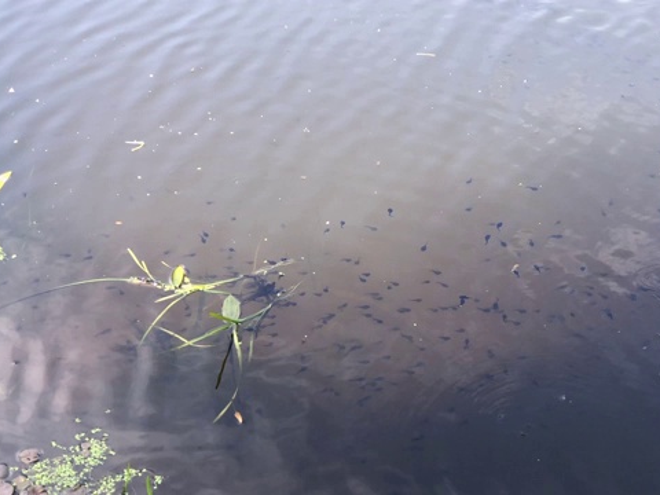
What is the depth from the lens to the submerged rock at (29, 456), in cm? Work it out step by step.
Edges: (17, 460), (42, 452)
Physical span parallel to the image plane ≈ 10.2 cm
Span in pixels = √((42 − 17)² + (460 − 452)²) = 26 px
Focal length ≈ 800 px
Depth = focal length × physical span ÷ span in pixels = 800 × 10.2 ÷ 26 = 313.8 cm
